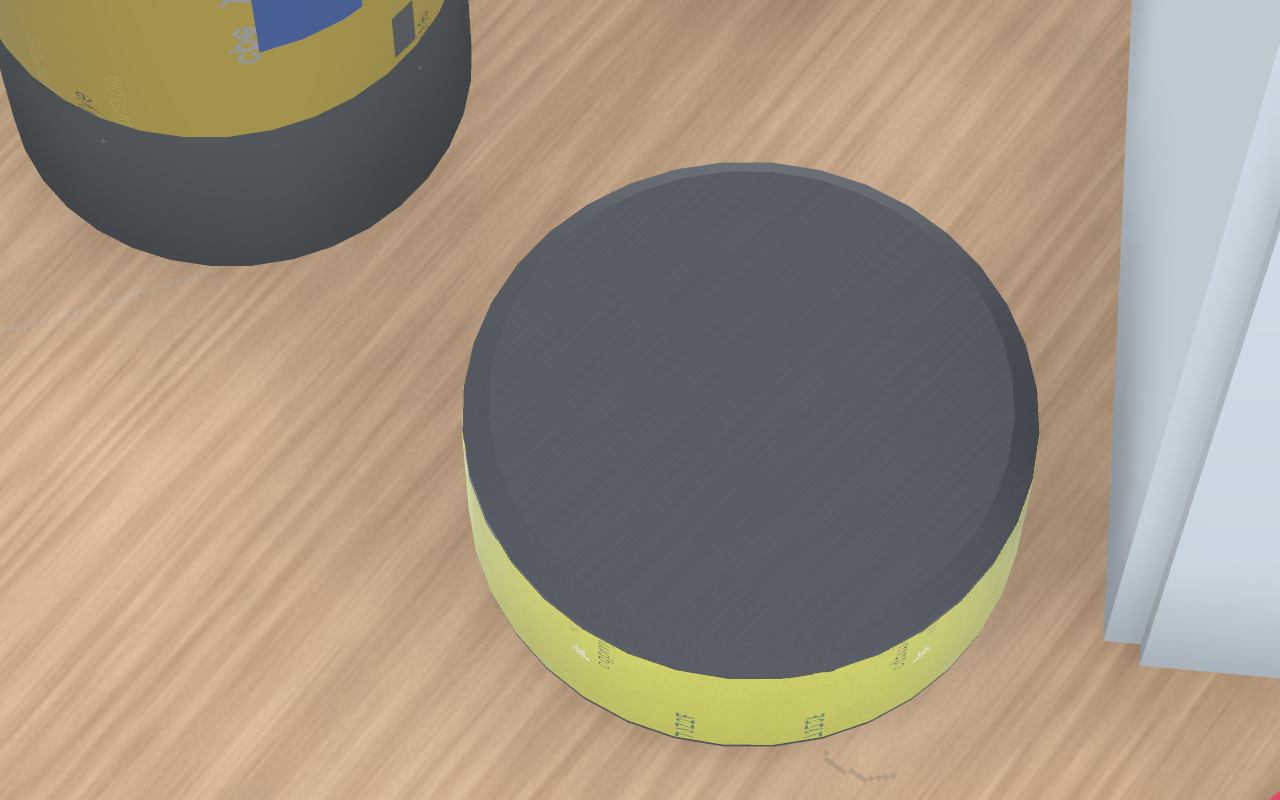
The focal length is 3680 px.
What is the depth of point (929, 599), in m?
0.53
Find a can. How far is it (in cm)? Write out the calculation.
Pixel: (748, 452)
Edges: (750, 162), (750, 746)
Span in pixels = 746 - 162 = 584 px
True span ≈ 8.8 cm
Distance from the camera = focal length * true span / span in pixels = 3680 * 8.8 / 584 = 55.5 cm
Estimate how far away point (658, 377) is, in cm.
54.0
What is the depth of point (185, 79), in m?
0.54
